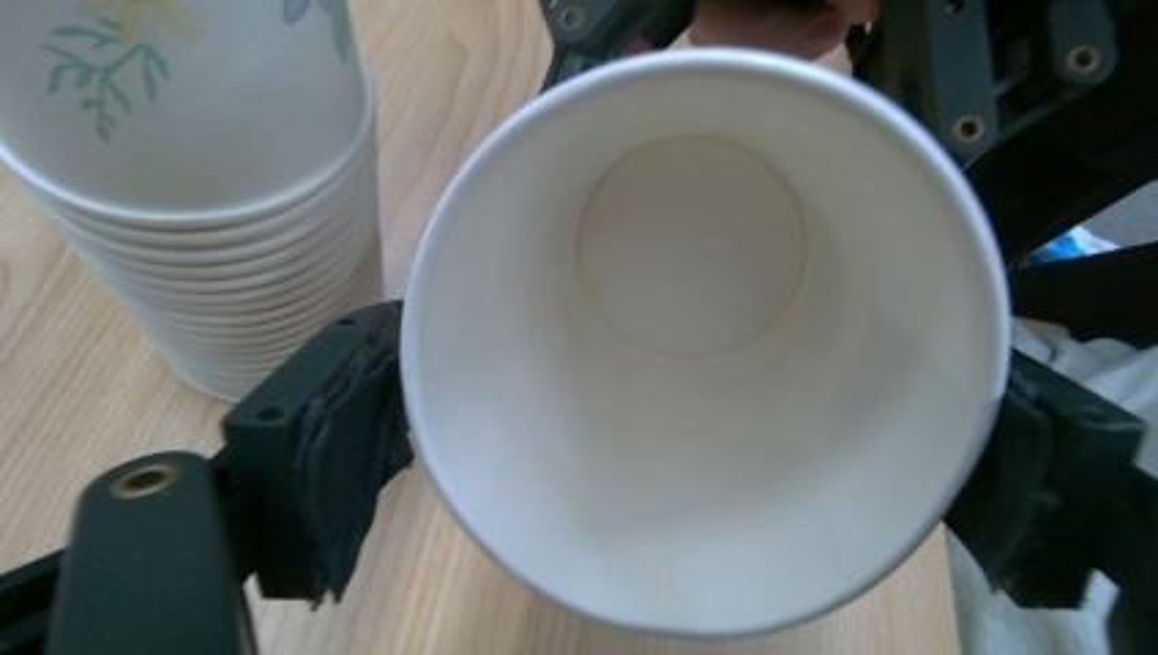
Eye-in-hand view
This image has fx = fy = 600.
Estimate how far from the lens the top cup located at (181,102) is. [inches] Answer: I'd say 3.8in.
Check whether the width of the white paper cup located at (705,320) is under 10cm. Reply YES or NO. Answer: YES
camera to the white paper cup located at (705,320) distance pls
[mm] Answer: The camera is 131mm from the white paper cup located at (705,320).
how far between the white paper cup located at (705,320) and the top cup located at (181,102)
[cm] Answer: Best guess: 10.5cm.
